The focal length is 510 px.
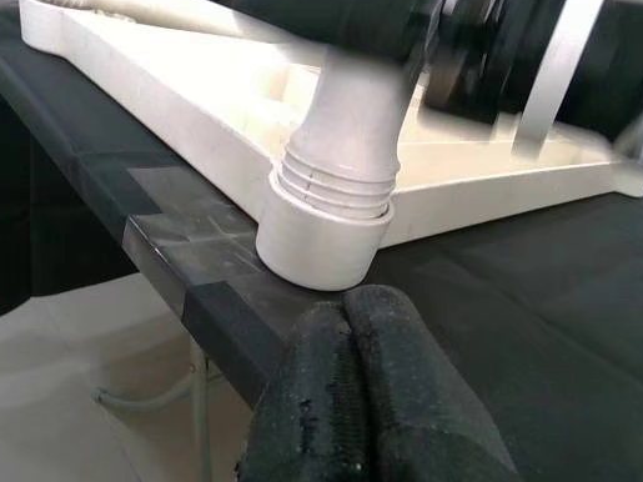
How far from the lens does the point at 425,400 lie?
6.2 centimetres

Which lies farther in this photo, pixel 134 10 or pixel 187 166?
pixel 134 10

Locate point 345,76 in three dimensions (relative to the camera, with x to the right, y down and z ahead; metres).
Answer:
(0.008, -0.057, 0.179)

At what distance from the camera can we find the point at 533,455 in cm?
18.3

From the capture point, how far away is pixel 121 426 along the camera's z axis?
852 mm

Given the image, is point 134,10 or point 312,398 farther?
point 134,10

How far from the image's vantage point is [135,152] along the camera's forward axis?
302 mm

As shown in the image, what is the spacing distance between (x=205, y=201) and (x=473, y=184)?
15.6 cm

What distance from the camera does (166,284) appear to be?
0.726ft

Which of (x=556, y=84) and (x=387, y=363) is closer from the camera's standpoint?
(x=387, y=363)

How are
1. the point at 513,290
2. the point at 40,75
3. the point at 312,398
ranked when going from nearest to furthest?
the point at 312,398 < the point at 513,290 < the point at 40,75

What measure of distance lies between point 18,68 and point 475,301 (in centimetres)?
35.6

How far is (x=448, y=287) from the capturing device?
268mm

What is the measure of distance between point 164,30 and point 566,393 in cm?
36.4

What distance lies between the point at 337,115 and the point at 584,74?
0.082 meters

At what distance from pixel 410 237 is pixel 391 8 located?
159 mm

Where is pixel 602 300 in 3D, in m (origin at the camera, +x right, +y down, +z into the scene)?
(0.173, 0.037, 0.311)

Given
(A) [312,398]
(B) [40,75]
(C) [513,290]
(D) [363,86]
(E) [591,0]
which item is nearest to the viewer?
(A) [312,398]

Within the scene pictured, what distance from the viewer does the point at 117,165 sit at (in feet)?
0.932

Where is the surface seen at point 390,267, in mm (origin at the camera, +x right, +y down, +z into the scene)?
(36, 15, 268)

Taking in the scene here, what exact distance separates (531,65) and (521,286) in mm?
179

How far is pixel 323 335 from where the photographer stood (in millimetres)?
76

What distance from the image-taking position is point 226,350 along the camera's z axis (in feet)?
0.629
